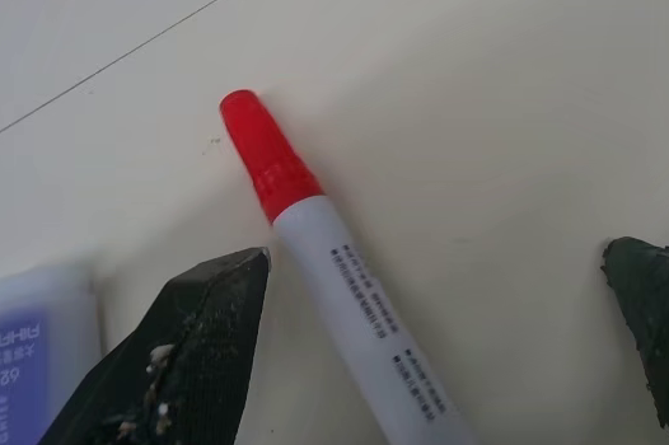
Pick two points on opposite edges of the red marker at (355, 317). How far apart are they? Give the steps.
True size ≈ 1.3 cm
Edges: (331, 332), (388, 299)
Apparent size = √((388 − 331)² + (332 − 299)²) = 66 px
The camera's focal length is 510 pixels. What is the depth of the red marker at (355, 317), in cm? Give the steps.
Distance = focal length × true size ÷ apparent size = 510 × 1.3 ÷ 66 = 10.0 cm
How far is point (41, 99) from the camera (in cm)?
15.1
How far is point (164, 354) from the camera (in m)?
0.06
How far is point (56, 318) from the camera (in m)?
0.11
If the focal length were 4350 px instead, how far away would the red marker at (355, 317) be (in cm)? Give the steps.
Distance = focal length × true size ÷ apparent size = 4350 × 1.3 ÷ 66 = 85.7 cm
